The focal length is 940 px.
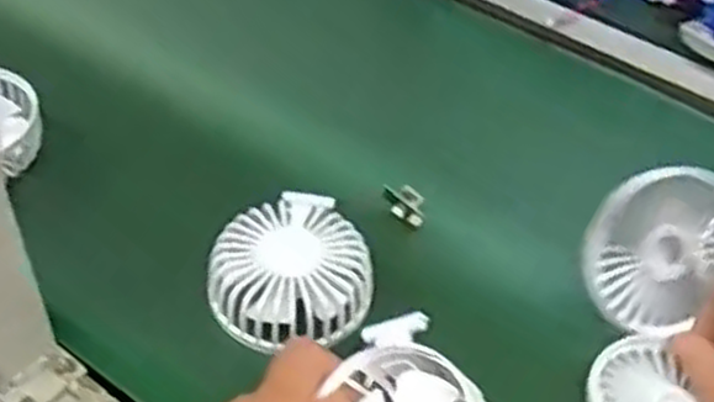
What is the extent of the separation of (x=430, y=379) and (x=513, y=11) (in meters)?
0.367

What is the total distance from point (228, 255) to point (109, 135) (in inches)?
4.75

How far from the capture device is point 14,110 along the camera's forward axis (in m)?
0.599

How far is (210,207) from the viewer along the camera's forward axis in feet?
2.019

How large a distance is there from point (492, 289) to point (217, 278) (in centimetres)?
17.8

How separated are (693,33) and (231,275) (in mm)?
383

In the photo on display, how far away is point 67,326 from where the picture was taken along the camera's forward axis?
1.921 ft

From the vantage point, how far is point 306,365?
1.370 feet

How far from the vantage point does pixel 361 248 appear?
0.518 meters

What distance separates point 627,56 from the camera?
26.67 inches

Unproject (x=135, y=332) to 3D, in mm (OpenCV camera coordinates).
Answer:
(-150, 88, 616)

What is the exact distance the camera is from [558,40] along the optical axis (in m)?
0.680

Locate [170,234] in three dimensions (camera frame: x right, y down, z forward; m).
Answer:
(-0.122, 0.023, 0.605)

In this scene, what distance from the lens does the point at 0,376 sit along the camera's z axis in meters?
0.458

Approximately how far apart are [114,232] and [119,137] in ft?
0.202

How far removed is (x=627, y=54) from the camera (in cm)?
67.8

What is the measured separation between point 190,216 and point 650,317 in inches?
11.39

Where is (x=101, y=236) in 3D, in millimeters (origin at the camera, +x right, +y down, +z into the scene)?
(-160, 22, 574)
